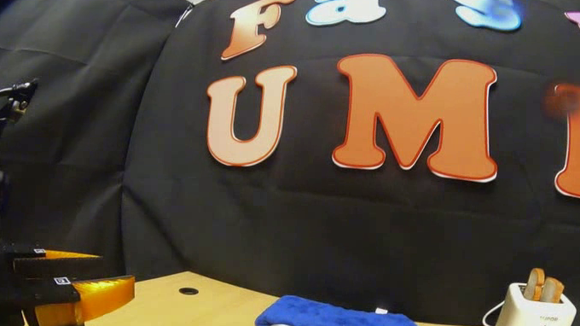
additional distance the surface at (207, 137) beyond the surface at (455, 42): 224 millimeters
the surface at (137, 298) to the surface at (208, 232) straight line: 252 millimeters
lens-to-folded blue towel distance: 371 millimeters
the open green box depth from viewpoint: Open green box not visible
